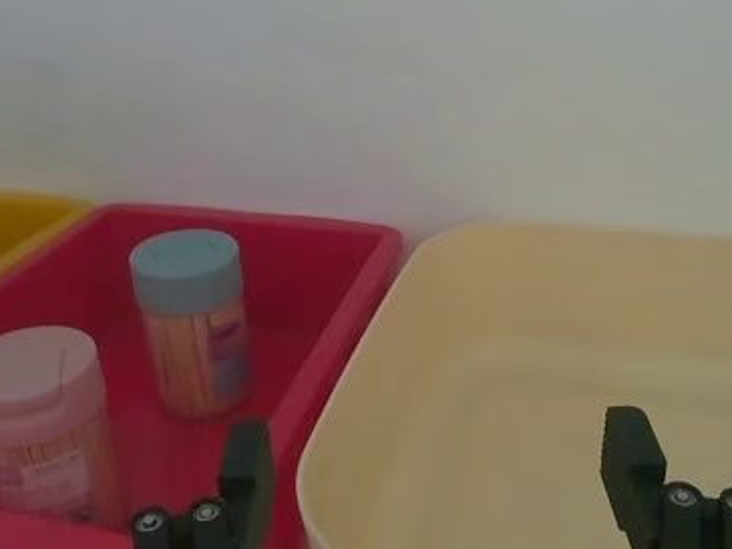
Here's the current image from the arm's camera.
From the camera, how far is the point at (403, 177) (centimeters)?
41.3 cm

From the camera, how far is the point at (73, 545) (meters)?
0.225 m

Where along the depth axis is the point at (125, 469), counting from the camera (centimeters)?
34.6 cm

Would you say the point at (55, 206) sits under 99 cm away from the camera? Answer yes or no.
Yes

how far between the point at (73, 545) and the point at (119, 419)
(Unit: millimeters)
153 mm

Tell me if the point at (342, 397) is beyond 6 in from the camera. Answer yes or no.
Yes

